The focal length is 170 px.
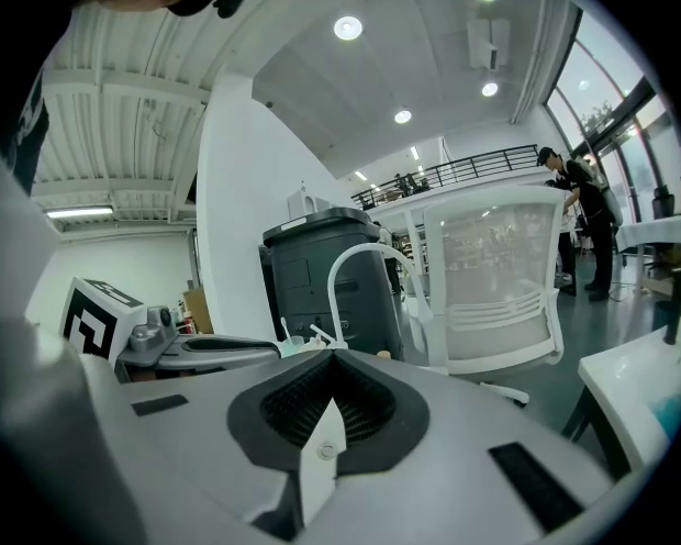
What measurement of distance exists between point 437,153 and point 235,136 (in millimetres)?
6186

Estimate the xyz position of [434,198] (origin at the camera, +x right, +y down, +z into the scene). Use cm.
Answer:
(290.8, -228.0, 446.9)

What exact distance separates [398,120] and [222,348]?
5.891 m

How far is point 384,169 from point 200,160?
6.076m

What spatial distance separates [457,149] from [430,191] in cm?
171.5

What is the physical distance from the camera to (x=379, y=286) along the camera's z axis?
2.307 ft

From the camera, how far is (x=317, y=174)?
2733mm

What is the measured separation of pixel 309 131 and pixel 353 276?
5.298 meters

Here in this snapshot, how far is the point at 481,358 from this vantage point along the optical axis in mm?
361

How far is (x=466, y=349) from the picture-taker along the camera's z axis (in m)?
0.398

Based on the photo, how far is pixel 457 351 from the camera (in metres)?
0.407

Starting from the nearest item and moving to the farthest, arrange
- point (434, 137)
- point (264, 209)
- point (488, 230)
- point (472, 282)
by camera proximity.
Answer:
point (488, 230) < point (472, 282) < point (264, 209) < point (434, 137)

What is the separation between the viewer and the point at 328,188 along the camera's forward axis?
9.719 feet

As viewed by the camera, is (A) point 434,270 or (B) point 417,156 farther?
(B) point 417,156

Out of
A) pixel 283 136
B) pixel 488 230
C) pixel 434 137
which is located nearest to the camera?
pixel 488 230

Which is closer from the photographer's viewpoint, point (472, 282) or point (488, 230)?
point (488, 230)

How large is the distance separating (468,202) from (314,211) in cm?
212.8

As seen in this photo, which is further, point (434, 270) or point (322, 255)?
point (322, 255)

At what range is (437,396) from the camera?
0.049 m

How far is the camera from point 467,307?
0.415 meters

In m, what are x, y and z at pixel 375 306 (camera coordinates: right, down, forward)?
(0.145, 0.140, 0.678)

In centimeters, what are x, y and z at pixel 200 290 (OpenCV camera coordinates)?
(-136.7, 18.3, 132.7)

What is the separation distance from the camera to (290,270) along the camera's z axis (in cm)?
75.7
